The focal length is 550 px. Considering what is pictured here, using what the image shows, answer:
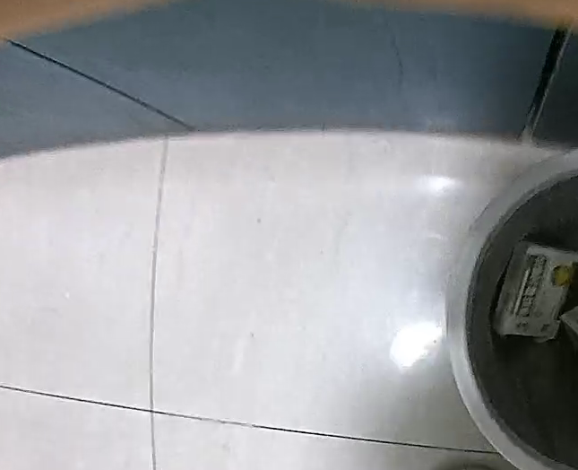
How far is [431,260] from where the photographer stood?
57.4 cm

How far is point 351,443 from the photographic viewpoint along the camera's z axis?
1.887 feet

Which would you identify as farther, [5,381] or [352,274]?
[5,381]

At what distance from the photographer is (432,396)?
555mm

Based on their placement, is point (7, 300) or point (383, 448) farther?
point (7, 300)

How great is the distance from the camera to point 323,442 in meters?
0.585

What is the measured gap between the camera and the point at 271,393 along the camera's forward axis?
2.006ft

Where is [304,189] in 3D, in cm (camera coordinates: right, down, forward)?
(1.6, -5.2, 62.9)

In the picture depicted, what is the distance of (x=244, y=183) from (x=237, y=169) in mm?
21

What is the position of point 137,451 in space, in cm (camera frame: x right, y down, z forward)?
(-20.8, 26.8, 66.1)

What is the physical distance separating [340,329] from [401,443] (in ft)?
0.470

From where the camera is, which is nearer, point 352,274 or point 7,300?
point 352,274

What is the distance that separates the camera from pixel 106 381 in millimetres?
684

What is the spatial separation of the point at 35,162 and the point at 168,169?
24.2 centimetres

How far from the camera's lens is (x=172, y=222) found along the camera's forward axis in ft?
2.220

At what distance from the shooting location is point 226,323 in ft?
2.092

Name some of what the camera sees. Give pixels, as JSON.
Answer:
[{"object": "small white medicine box", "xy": [534, 291]}]

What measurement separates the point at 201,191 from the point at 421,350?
324 mm
